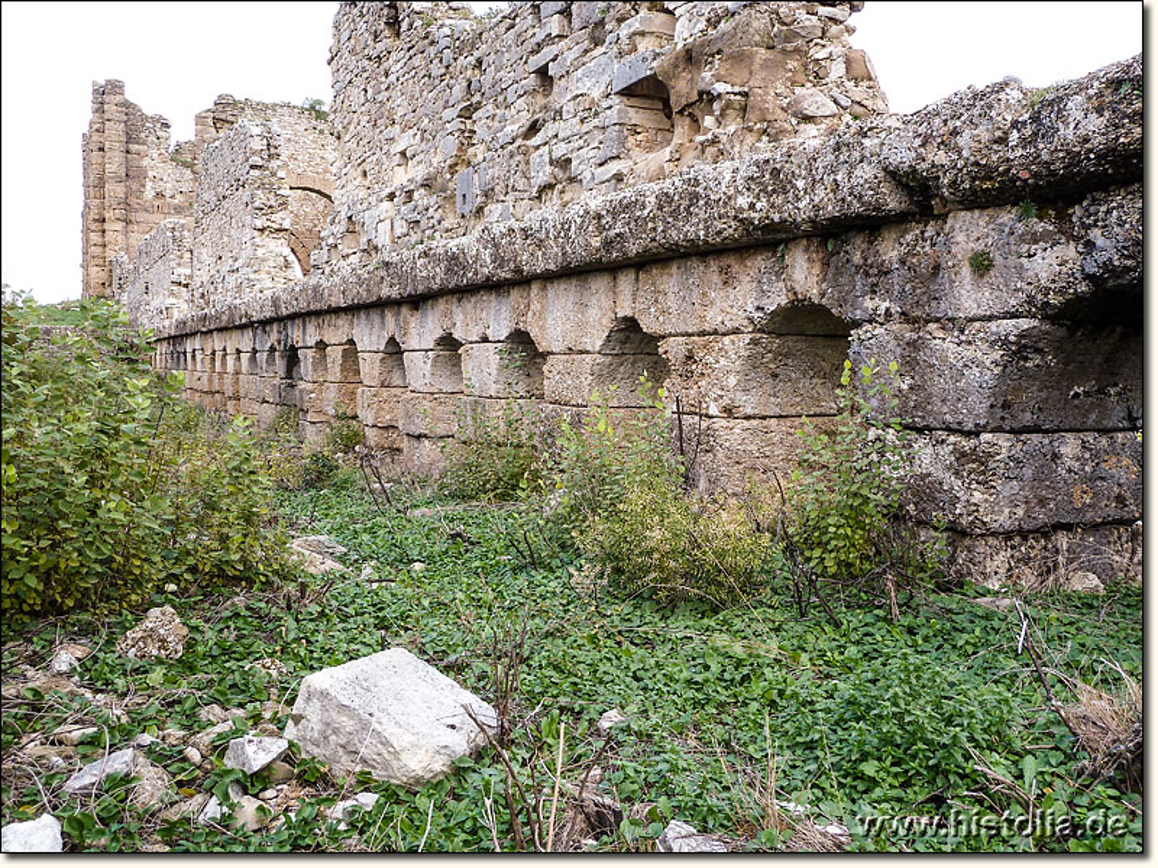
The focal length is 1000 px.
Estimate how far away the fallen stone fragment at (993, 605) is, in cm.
391.2
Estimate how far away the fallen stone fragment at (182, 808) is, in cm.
275.4
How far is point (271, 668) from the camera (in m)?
3.703
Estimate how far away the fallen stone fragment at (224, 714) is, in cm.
327.4
